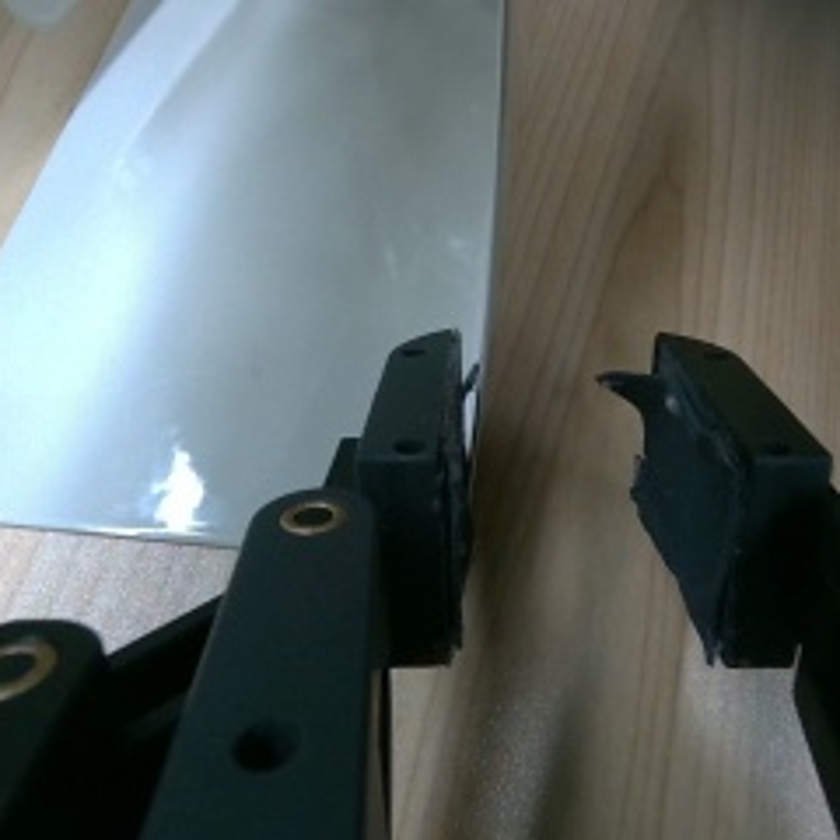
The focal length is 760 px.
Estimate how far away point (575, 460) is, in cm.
11.4
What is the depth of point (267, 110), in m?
0.15
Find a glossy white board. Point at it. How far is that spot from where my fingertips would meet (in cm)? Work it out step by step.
Where the fingertips would meet: pixel (575, 434), depth ≈ 11.2 cm
Glossy white board: pixel (253, 236), depth ≈ 13.2 cm
Forward = object depth - fingertip depth = 13.2 - 11.2 = 2.0 cm
Right of the fingertips ≈ -5.4 cm
Down from the fingertips ≈ -3.4 cm
Distance = sqrt(forward^2 + right^2 + down^2) = sqrt(2.0^2 + (-5.4)^2 + (-3.4)^2) = 6.7 cm
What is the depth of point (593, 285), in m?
0.13
